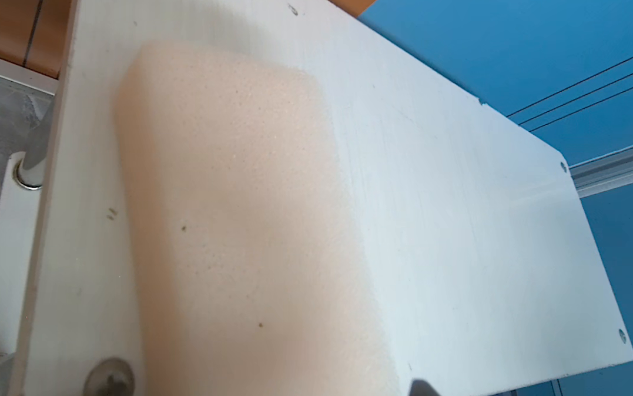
> What's the z-distance of the point at (244, 280) from the camera?
10.1 cm
> Determine whether the point at (360, 173) or the point at (74, 190) is closer to the camera.
the point at (74, 190)
> Tell me which of the point at (77, 79) and the point at (542, 175) is more distant from the lens.
the point at (542, 175)
> Quick one: depth of the point at (234, 233)?
10.2 cm
